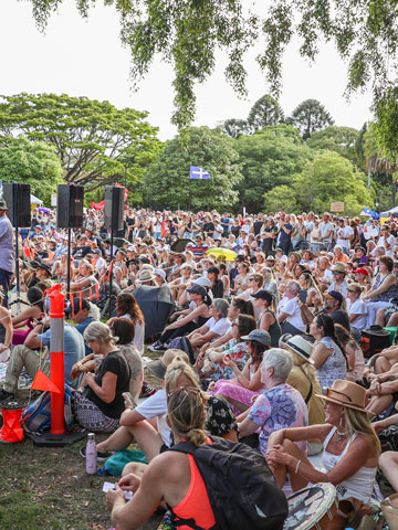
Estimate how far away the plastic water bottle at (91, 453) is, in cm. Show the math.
Opposite edges: (91, 432), (91, 475)
True size: about 36.0 cm
Size in the image = 475 - 432 = 43 px
Focal length: about 560 px
Depth = focal length * true size / size in the image = 560 * 36.0 / 43 = 468.8 cm
